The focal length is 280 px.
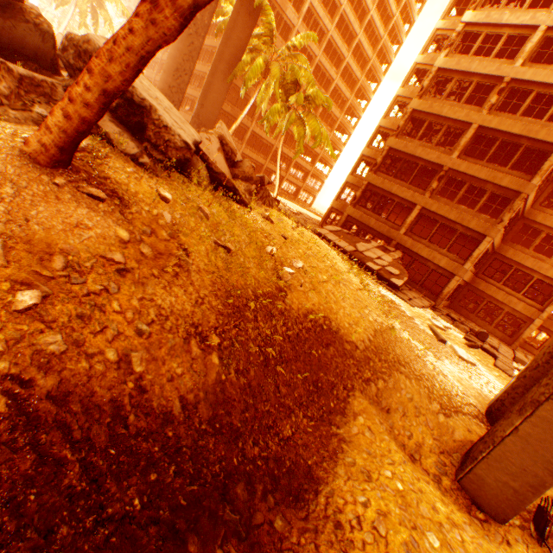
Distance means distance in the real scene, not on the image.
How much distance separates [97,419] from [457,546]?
6930 mm

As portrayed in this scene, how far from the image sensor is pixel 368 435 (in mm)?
6754

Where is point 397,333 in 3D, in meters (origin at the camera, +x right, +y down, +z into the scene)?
(4.59, 2.17, 10.45)

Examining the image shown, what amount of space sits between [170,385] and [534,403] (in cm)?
770

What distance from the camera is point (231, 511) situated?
383 centimetres

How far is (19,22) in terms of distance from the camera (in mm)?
5668

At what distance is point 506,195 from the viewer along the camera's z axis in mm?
17375

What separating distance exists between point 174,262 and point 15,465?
10.3 ft

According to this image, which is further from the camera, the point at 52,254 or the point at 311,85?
the point at 311,85

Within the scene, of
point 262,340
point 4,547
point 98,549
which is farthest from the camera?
point 262,340

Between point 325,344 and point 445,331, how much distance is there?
1008 cm

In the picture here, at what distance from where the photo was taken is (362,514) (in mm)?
4820

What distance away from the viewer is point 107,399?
121 inches

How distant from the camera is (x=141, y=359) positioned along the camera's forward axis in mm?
3615

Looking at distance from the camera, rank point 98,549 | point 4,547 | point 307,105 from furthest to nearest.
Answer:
point 307,105 → point 98,549 → point 4,547

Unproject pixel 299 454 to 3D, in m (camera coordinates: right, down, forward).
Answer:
(0.45, 3.53, 5.49)

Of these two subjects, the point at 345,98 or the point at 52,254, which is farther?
the point at 345,98

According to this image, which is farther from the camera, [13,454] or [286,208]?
[286,208]

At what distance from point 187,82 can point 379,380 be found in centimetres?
2113

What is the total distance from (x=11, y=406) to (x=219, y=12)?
3231 centimetres

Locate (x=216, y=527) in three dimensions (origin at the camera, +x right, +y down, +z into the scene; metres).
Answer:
(-0.77, 3.23, 3.56)

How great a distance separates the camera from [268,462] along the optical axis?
492 centimetres

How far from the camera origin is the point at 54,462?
248 cm
